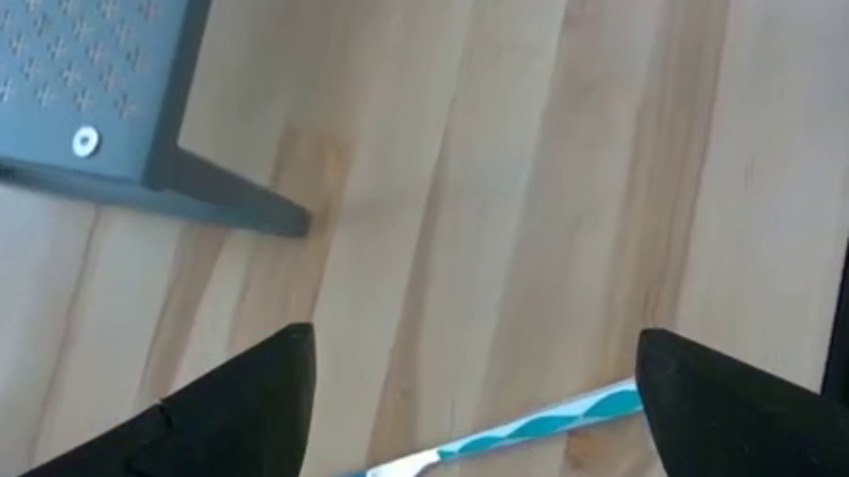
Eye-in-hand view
What's the depth of the blue-and-white knife at <464, 446> in this frame? Answer: 29.6 centimetres
